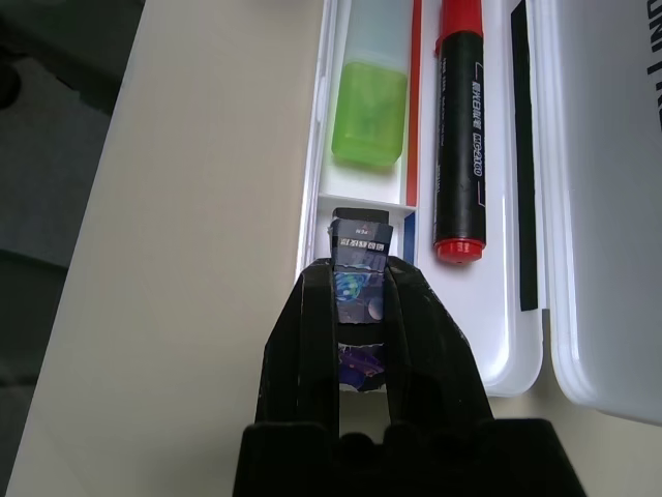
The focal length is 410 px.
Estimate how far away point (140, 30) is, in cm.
16.1
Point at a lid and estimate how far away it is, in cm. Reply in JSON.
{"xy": [596, 54], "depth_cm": 14.2}
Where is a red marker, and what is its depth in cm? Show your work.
Location: (460, 240)
Endpoints: (438, 131), (483, 131)
Size in pixels = 483 - 438 = 45 px
Physical size ≈ 1.7 cm
Depth = focal length × physical size / size in pixels = 410 × 1.7 / 45 = 15.5 cm
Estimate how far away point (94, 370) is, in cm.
13.2
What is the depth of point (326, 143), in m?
0.16
